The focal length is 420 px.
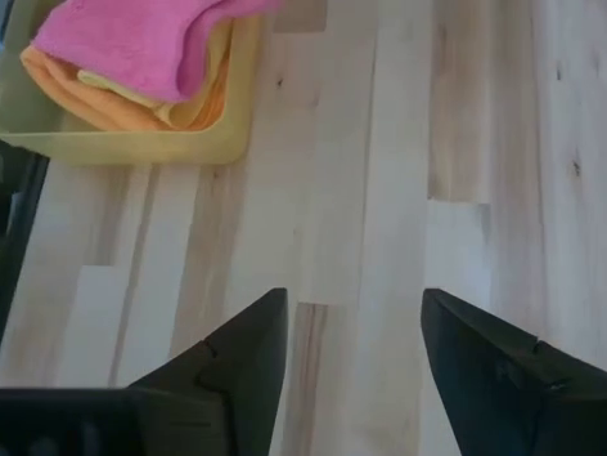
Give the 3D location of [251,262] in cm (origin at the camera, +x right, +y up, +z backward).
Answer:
(-3.8, -2.5, -31.0)

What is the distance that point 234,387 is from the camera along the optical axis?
0.202ft

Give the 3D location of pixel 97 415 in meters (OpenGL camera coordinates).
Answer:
(-0.018, -0.016, -0.036)

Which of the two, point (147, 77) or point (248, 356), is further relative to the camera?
point (147, 77)

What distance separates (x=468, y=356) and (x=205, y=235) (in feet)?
0.876

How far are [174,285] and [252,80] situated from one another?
0.173 meters

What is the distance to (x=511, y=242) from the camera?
0.279m

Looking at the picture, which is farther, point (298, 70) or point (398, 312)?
point (298, 70)

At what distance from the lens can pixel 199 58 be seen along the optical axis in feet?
0.871

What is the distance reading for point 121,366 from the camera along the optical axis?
1.006 ft

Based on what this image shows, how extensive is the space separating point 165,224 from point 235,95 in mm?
114

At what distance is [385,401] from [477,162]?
0.585 ft

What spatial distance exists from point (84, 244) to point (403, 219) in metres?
0.252

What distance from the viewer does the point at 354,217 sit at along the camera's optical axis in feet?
0.999

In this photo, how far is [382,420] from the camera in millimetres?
265

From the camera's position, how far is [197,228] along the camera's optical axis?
1.066ft

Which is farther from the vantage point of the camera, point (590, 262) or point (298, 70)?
point (298, 70)

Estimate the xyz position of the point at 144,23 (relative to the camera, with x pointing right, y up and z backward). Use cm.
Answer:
(-10.3, 13.3, -27.4)

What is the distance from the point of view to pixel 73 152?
12.88 inches

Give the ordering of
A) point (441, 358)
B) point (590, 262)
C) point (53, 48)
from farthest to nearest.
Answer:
point (53, 48) > point (590, 262) > point (441, 358)

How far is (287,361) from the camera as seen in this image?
0.938ft

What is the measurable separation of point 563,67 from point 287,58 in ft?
0.706

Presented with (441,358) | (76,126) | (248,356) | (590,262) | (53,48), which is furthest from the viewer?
(76,126)
